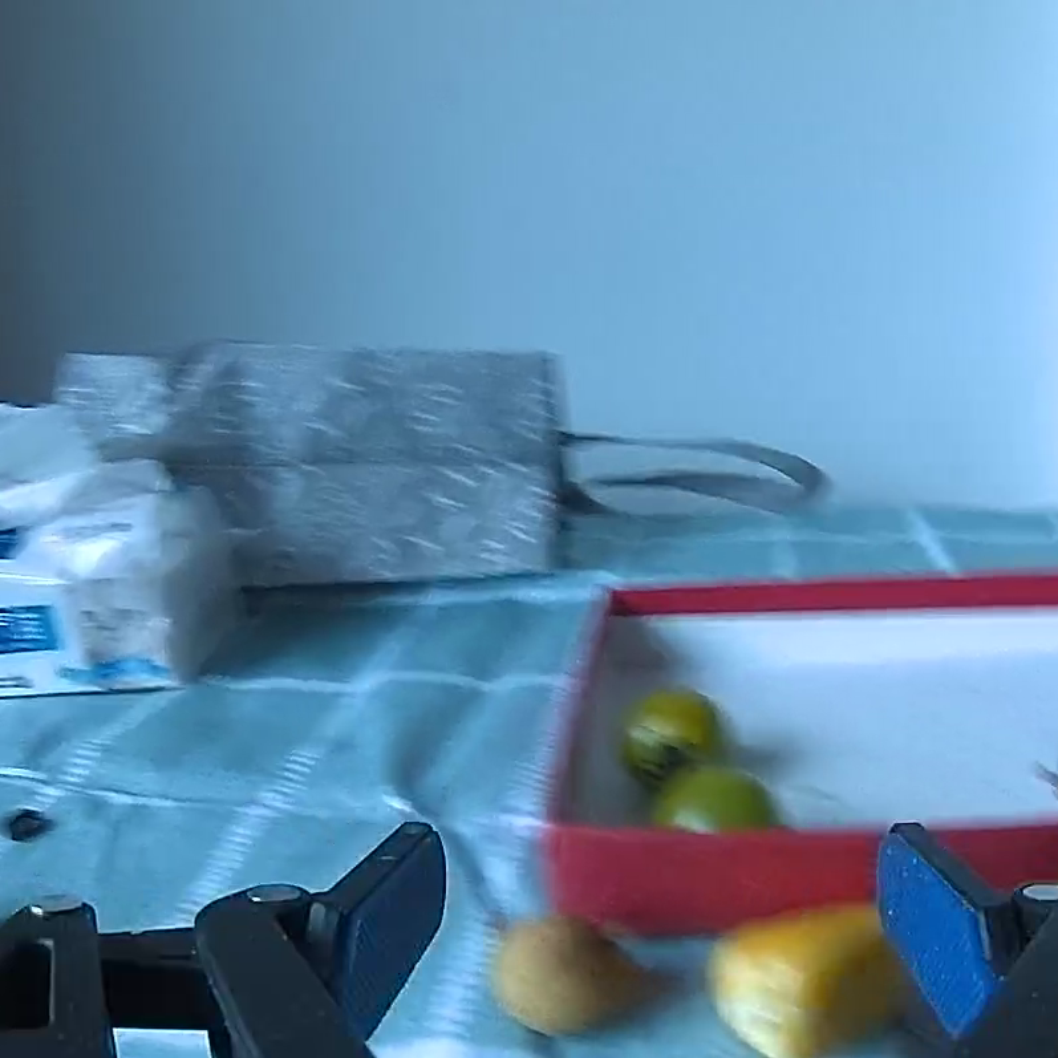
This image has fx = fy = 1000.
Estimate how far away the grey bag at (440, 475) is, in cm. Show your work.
Actual size ≈ 11.7 cm
Endpoints: (440, 351), (440, 578)
Size in the image = 578 − 351 = 227 px
Distance = focal length × actual size ÷ size in the image = 1000 × 11.7 ÷ 227 = 51.5 cm
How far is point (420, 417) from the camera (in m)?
0.501
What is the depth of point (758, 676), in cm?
39.1
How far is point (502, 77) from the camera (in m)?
0.714
